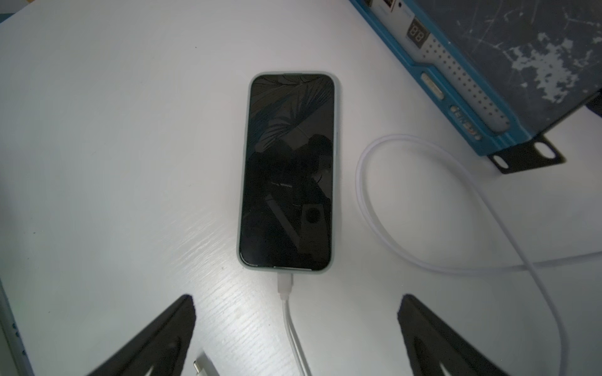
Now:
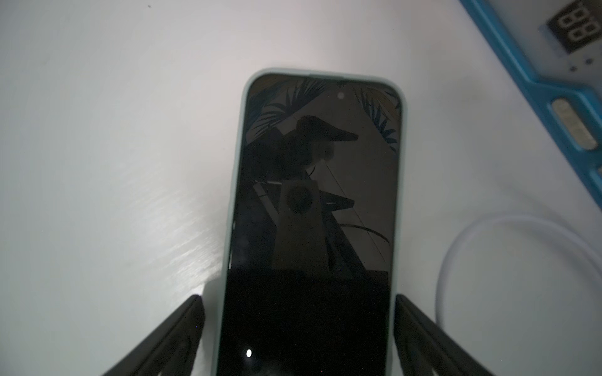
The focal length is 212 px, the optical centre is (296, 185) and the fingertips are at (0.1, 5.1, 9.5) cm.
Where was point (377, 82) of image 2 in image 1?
[322, 74]
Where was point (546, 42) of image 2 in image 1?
[410, 43]
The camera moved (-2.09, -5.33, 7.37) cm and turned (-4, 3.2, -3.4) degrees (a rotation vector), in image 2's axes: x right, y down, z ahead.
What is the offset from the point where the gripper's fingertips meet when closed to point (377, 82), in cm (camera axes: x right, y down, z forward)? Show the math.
Match in image 1: (322, 74)
Lens distortion: small
With the camera's turn undone = (322, 74) rotated by (4, -3.2, 3.4) degrees = (318, 57)
Disparity in x = 318 − 377 = -59 px
Pixels from centre = 318 − 296 = 22 px
Depth = (focal length × move right − pixels from centre × move ahead) / disparity = (212 × (-2.09) − 22 × 7.37) / (-59) = (-443.08 − 162.14) / (-59) = -605.22 / (-59) = 10.3 cm
Right of the camera ≈ 4.0 cm
Down from the camera ≈ -4.7 cm
Offset = (right, down, depth) − fingertips = (4.0, -4.7, 10.3) − (0.1, 5.1, 9.5) = (3.9, -9.8, 0.8) cm
Between the fingers? no
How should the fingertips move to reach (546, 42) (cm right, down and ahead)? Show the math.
Match in image 1: (410, 43)
Lens distortion: small
With the camera's turn undone = (410, 43) rotated by (4, -3.2, 3.4) degrees = (409, 32)
Disparity in x = 409 − 546 = -137 px
Pixels from centre = 409 − 296 = 113 px
Depth = (focal length × move right − pixels from centre × move ahead) / disparity = (212 × (-2.09) − 113 × 7.37) / (-137) = (-443.08 − 832.81) / (-137) = -1275.89 / (-137) = 9.3 cm
Right of the camera ≈ 11.1 cm
Down from the camera ≈ -5.9 cm
Offset = (right, down, depth) − fingertips = (11.1, -5.9, 9.3) − (0.1, 5.1, 9.5) = (11.0, -11.0, -0.2) cm
Between the fingers? no
